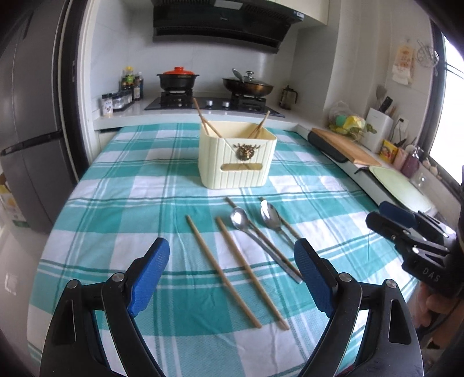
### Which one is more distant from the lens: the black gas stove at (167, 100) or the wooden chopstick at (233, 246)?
The black gas stove

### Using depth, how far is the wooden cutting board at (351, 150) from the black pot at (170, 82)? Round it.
About 38 inches

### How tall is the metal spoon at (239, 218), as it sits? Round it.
About 1 inch

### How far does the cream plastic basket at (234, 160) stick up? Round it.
About 5 inches

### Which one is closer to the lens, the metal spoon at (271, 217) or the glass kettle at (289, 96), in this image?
The metal spoon

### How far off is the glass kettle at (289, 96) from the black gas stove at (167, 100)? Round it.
About 35 inches

